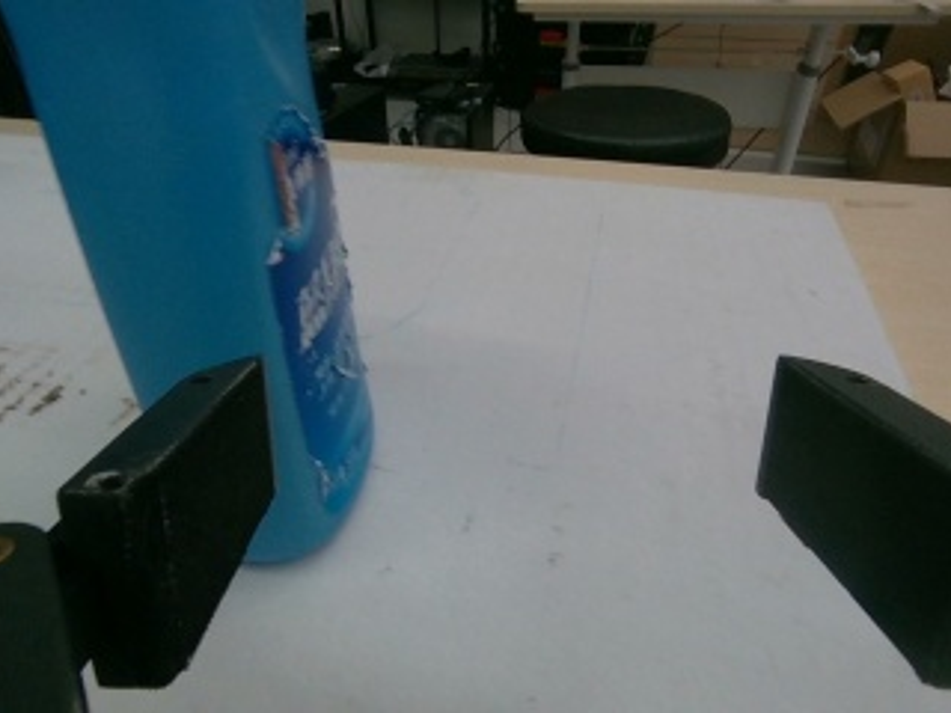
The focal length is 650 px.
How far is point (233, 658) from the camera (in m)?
0.159
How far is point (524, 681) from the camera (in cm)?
15.3
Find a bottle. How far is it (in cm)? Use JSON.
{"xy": [170, 84], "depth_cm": 11.1}
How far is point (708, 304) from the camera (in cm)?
28.5
